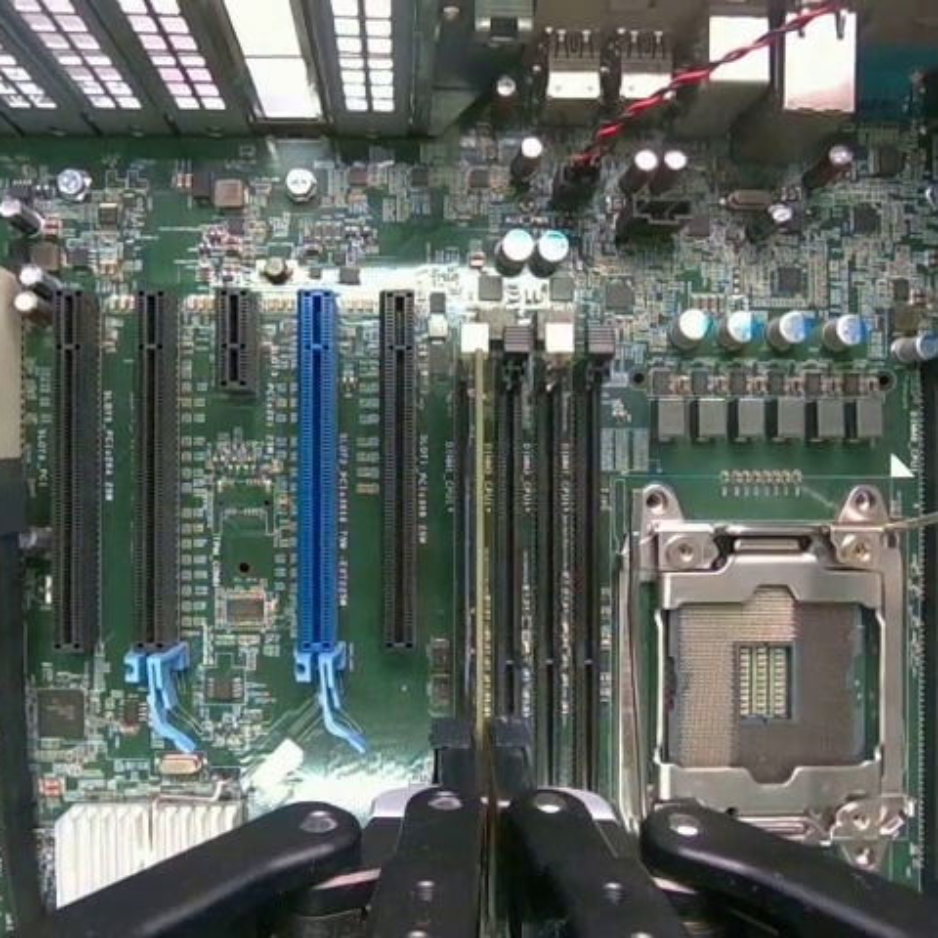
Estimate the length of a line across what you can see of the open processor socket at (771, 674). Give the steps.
True span ≈ 6.8 cm
Edges: (654, 677), (904, 671)
Apparent span = √((904 - 654)² + (677 - 671)²) = 250 px
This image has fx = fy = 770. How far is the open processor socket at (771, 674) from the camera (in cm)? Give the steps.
Depth = focal length × true span / apparent span = 770 × 6.8 / 250 = 20.9 cm
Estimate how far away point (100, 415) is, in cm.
19.9
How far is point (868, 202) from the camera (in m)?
0.206
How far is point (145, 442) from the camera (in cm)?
19.9
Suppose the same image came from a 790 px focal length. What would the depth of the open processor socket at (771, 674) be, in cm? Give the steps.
Depth = focal length × true span / apparent span = 790 × 6.8 / 250 = 21.5 cm
